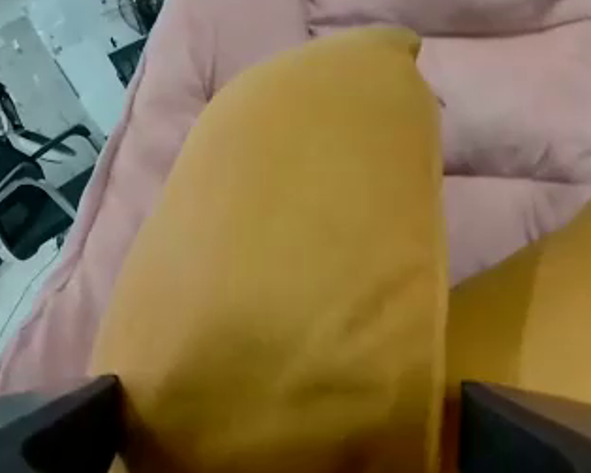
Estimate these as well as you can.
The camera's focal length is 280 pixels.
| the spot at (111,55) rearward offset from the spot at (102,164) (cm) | 245.9 |
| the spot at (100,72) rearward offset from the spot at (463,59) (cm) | 222.8 |
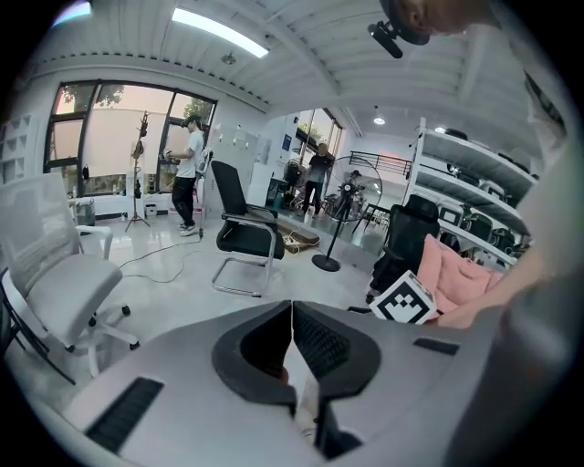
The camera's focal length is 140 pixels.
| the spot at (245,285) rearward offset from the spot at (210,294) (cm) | 21.4 |
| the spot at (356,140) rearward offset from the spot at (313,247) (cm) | 403.1 |
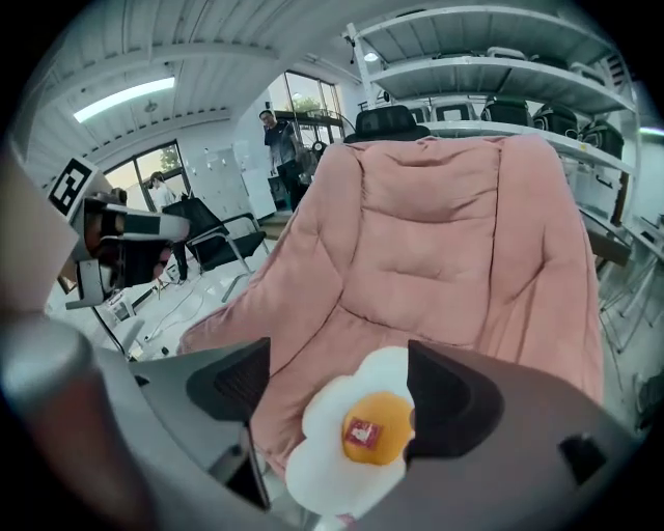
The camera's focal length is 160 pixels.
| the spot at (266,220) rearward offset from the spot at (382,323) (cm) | 281.6 |
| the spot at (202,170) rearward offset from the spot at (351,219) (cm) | 162.5 |
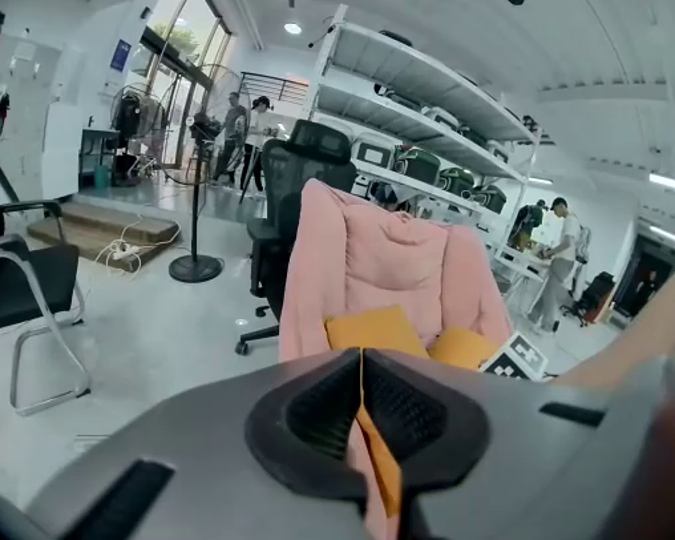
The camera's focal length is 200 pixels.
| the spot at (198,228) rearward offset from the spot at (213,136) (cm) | 69.8 |
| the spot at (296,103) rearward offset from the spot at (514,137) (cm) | 406.4 |
